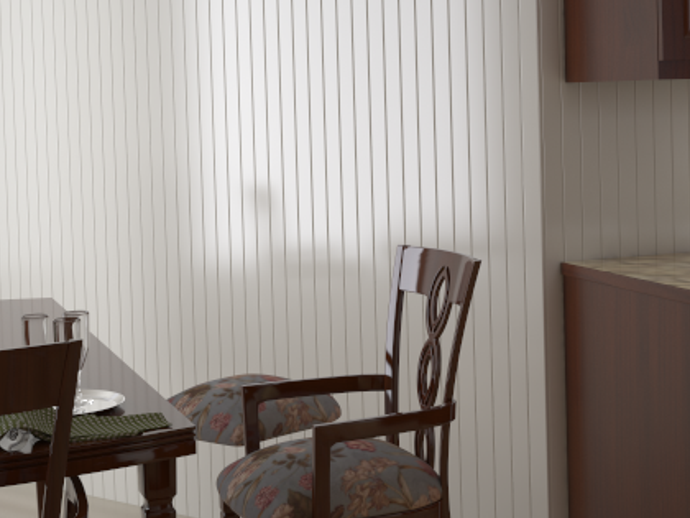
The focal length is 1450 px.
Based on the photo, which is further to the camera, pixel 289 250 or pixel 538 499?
pixel 289 250

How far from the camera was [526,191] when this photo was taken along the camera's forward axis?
11.7 ft

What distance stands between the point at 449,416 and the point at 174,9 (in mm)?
2060

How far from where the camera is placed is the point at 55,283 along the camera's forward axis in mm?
4729

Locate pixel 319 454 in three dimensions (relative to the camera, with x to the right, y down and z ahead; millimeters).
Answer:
(-42, 329, 2496)

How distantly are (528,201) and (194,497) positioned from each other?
1499 mm

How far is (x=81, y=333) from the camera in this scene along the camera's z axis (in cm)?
237

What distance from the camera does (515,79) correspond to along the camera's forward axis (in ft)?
11.7

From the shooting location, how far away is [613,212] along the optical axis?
11.9ft

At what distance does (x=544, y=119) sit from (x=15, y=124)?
1996 mm

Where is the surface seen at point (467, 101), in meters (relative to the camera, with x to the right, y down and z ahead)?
(0.31, -0.40, 3.66)

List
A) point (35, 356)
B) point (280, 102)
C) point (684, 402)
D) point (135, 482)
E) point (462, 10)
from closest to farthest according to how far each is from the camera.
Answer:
point (35, 356) < point (684, 402) < point (462, 10) < point (280, 102) < point (135, 482)

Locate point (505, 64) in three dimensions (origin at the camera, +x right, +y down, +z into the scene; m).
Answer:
(0.40, -0.48, 3.58)

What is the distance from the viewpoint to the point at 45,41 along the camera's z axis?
4.65m

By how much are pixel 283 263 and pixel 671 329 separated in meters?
1.32

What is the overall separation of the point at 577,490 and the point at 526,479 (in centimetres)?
14

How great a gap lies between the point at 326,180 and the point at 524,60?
2.35ft

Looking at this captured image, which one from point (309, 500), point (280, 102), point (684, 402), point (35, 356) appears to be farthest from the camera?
point (280, 102)

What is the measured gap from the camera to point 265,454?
2694 mm

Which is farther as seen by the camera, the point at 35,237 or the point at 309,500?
the point at 35,237

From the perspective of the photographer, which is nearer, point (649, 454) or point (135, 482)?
point (649, 454)

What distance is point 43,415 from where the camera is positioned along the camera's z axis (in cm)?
219

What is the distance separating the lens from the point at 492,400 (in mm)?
3714
